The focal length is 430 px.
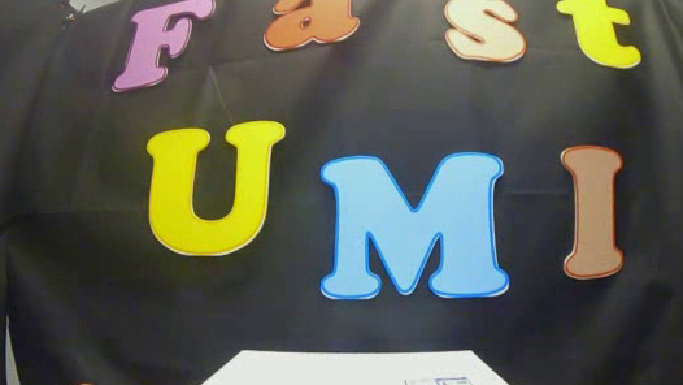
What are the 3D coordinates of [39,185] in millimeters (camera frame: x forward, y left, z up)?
(882, 762, 60)

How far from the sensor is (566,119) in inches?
30.96

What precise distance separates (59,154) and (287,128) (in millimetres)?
605

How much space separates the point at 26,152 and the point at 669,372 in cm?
165.6

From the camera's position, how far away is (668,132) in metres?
0.73

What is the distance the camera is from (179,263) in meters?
0.80

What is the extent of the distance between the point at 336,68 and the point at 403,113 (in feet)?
0.64

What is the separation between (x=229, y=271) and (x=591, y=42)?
3.313ft

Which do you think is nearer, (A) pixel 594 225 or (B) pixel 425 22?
(A) pixel 594 225

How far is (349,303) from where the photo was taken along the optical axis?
0.74 meters

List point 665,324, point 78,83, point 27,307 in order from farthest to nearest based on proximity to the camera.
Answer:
point 78,83, point 27,307, point 665,324

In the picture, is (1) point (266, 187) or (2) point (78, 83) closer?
(1) point (266, 187)

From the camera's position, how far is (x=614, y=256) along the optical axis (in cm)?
70.3

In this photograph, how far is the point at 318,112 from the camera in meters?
0.86

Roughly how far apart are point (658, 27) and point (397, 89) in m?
0.77

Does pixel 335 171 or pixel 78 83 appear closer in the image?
pixel 335 171

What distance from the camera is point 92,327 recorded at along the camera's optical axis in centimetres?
79.1

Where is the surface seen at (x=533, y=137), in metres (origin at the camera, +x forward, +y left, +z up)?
(0.780, -0.373, 0.138)

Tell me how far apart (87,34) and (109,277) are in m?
0.86

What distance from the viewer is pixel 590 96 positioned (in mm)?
798

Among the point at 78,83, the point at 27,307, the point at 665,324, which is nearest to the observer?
the point at 665,324

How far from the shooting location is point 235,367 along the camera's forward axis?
558 millimetres

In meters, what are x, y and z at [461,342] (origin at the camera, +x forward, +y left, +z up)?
(0.694, -0.215, -0.304)
